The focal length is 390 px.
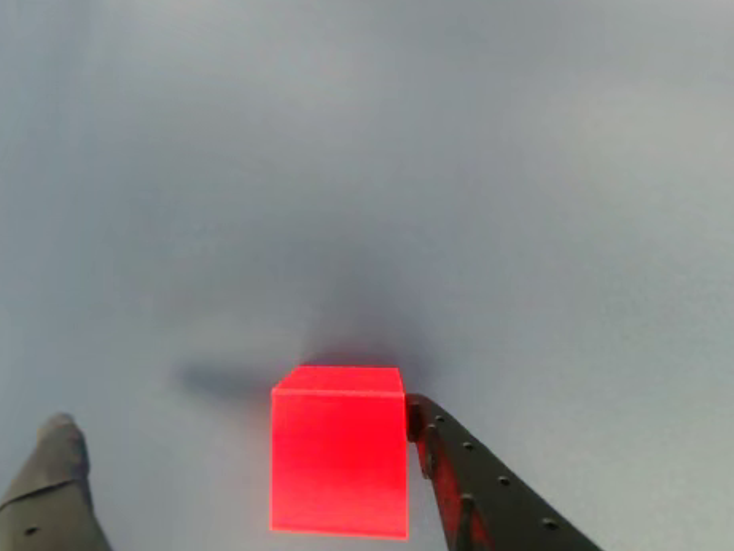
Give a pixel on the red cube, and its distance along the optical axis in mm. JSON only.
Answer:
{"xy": [338, 453], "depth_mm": 105}

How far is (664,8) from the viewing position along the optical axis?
140mm

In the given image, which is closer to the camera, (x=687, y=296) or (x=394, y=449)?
(x=394, y=449)

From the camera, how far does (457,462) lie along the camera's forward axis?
0.299 ft

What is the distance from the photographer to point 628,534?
150 mm

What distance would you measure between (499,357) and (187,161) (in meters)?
0.130

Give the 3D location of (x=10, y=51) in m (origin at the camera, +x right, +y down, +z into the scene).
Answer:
(-0.128, -0.080, 0.123)

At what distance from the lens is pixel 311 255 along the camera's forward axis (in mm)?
137

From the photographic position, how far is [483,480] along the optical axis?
3.41 inches

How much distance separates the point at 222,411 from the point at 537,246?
12.5 centimetres

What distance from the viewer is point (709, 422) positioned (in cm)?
15.0

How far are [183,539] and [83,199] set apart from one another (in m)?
0.125

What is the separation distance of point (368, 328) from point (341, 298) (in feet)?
0.047

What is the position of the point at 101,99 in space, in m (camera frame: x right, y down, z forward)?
(-0.095, -0.063, 0.128)

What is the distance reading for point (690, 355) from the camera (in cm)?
14.8

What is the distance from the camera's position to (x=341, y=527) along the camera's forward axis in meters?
0.104
